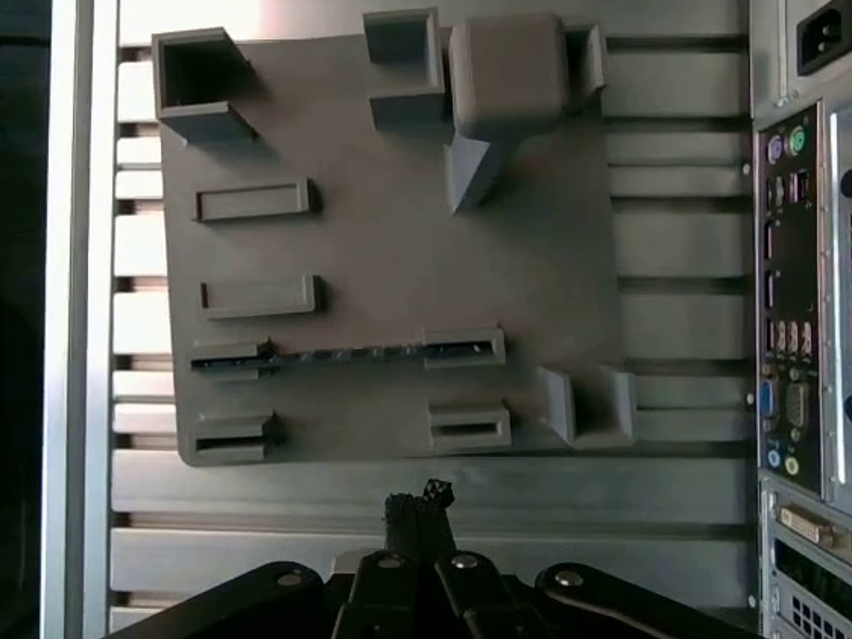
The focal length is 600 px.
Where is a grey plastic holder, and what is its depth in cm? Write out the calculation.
Pixel: (199, 64)
Opposite edges: (200, 30), (206, 139)
Size in pixels = √((206 − 200)² + (139 − 30)²) = 109 px
Physical size ≈ 4.9 cm
Depth = focal length × physical size ÷ size in pixels = 600 × 4.9 ÷ 109 = 27.0 cm
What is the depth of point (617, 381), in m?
0.253
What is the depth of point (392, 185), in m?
0.290
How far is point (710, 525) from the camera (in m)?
0.286
